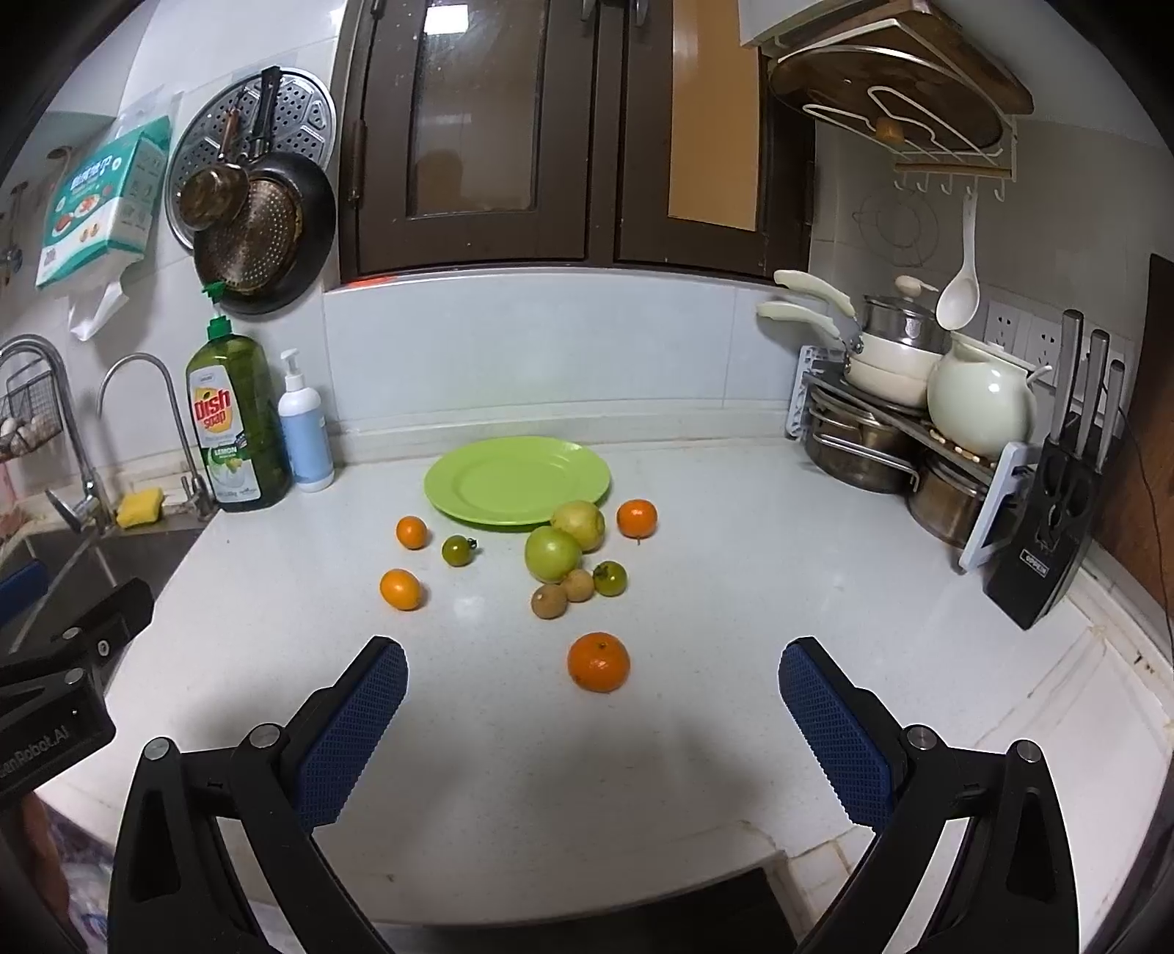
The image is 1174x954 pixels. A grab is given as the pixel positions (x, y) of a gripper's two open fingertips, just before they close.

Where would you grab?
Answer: [[553, 669], [642, 675]]

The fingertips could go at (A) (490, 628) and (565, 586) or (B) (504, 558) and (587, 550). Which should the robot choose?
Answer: B

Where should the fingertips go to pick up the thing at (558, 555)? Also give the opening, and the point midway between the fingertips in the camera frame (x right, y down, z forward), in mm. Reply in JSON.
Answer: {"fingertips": [[519, 601], [591, 564]], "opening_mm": 78, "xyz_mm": [-30, 65, 374]}

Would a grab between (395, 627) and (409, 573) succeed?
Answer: Yes

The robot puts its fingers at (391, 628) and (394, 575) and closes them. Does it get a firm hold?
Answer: Yes

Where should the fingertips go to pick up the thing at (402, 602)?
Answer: [[372, 587], [434, 613]]

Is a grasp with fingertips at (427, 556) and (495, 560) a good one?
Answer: Yes

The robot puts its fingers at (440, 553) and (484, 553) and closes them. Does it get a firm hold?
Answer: Yes

